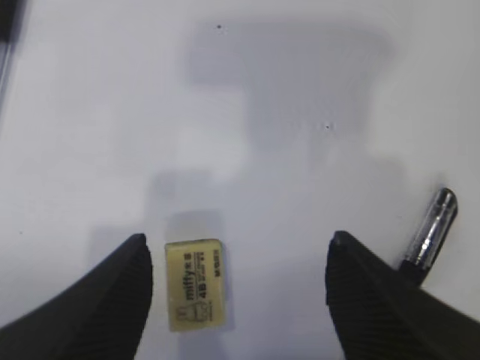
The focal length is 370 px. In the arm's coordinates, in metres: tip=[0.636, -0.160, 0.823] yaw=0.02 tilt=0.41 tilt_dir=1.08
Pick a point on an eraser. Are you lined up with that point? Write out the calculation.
Eraser: at (195, 283)
Spot straight below the gripper: (217, 219)
Offset right in the image ~ -0.012 m
Offset up in the image ~ -0.021 m
Image right, in the arm's axes = (cos(yaw), sin(yaw)) = (cos(0.02), sin(0.02)) = (1.000, 0.020)
Image up, in the arm's axes = (-sin(yaw), cos(yaw)) = (-0.020, 1.000)
Move = offset right * image right + offset up * image up = -0.012 * (1.000, 0.020) + (-0.021) * (-0.020, 1.000) = (-0.012, -0.021) m
New position = tip + move = (0.636, -0.160) + (-0.012, -0.021) = (0.624, -0.181) m
Length of the move = sqrt((-0.012)**2 + (-0.021)**2) = 0.024 m
Lined up (within 0.02 m)? 0.024 >= 0.02, so no
